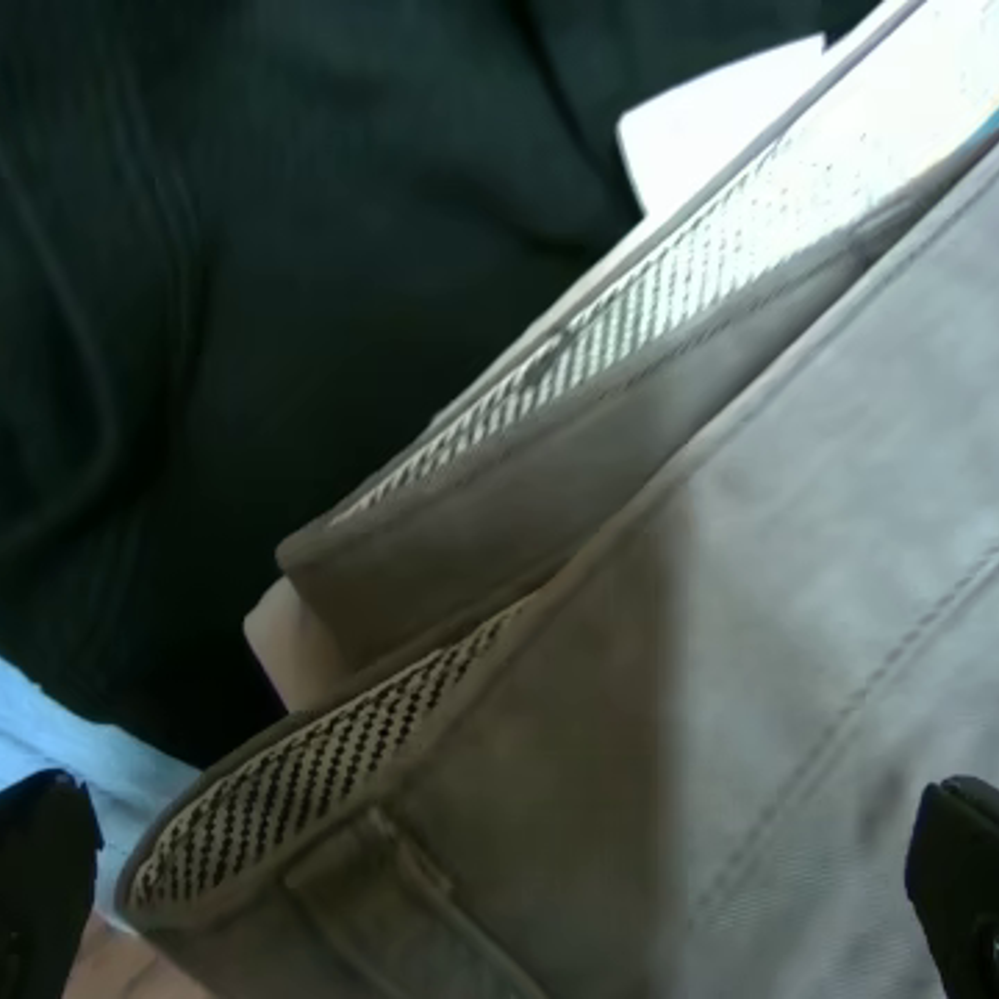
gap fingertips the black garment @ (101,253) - 85 millimetres
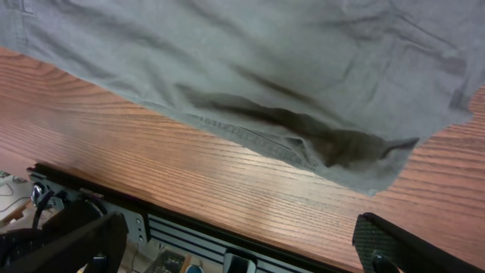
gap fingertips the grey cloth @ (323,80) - 167 millimetres
